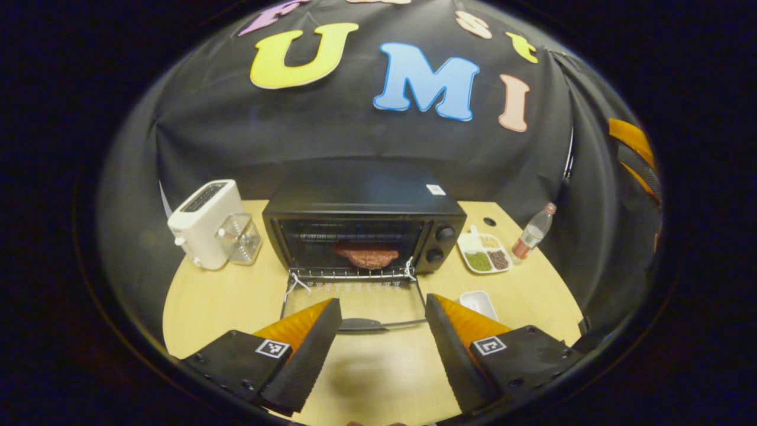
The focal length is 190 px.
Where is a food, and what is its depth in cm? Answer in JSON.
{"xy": [369, 256], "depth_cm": 34.0}
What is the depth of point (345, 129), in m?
0.519
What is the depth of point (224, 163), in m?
0.489
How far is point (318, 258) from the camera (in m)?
0.361
